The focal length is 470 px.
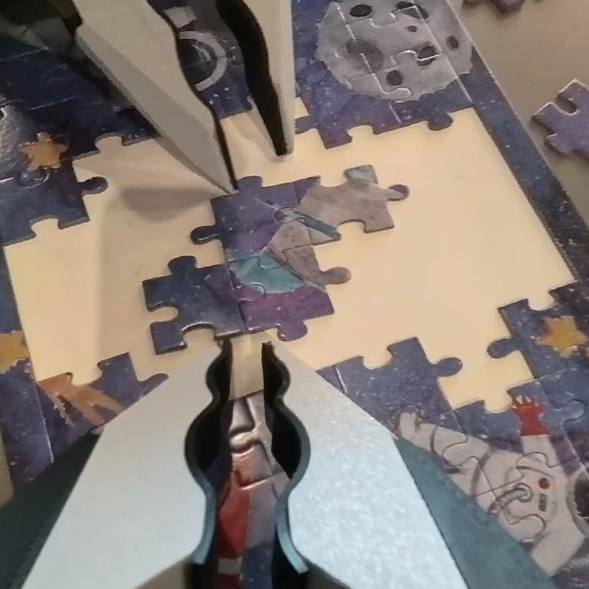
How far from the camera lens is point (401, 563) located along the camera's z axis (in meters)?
0.064

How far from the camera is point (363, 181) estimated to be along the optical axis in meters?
0.190

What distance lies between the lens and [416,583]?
0.062 metres

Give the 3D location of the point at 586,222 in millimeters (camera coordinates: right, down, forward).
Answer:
(106, -22, 191)

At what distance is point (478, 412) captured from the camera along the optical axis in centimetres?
15.3

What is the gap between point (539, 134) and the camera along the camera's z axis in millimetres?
208

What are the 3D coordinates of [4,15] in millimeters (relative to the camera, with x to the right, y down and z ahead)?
(-123, -113, 212)

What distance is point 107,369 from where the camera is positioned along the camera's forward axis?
5.79 inches

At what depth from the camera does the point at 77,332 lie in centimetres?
15.2

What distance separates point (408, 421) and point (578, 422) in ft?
0.181

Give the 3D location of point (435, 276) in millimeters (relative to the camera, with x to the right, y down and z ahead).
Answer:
(49, -3, 175)

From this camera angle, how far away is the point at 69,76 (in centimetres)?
20.0

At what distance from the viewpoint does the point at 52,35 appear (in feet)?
0.686
